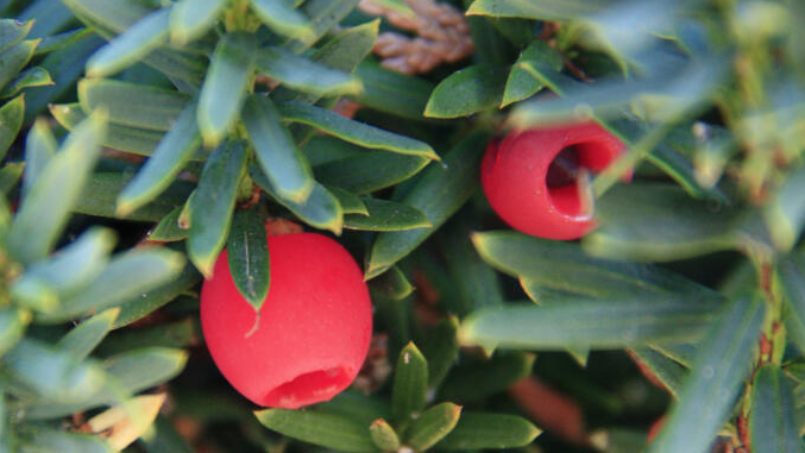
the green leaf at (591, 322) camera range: 4.0 inches.
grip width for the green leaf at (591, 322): 0.1 inches.
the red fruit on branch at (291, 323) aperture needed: 0.5 inches.
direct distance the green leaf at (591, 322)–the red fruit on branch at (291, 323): 0.9 inches.
